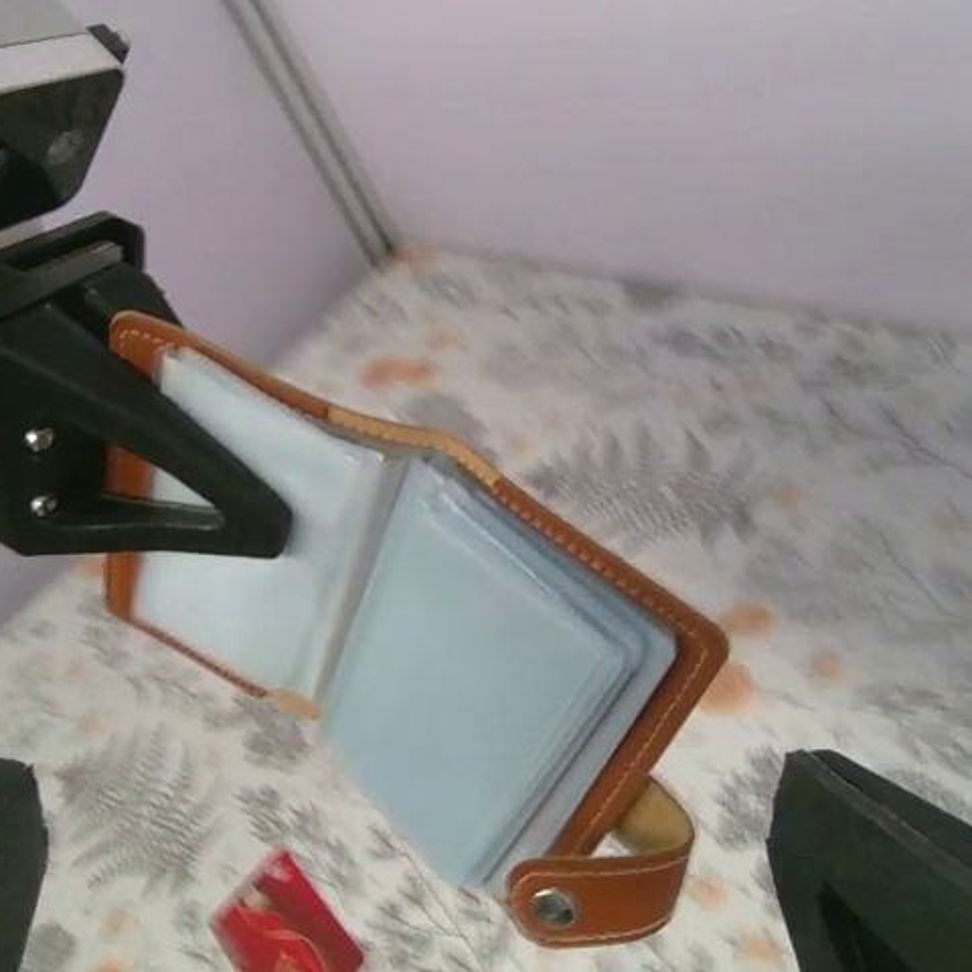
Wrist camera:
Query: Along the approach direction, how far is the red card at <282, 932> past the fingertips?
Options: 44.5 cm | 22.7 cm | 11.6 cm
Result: 22.7 cm
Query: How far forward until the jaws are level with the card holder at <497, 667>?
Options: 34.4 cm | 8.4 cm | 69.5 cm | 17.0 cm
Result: 8.4 cm
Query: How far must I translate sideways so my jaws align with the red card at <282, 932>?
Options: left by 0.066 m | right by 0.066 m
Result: left by 0.066 m
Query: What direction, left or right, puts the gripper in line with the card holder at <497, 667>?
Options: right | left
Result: right
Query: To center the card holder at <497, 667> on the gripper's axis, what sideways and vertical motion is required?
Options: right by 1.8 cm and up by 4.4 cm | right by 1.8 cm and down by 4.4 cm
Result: right by 1.8 cm and down by 4.4 cm
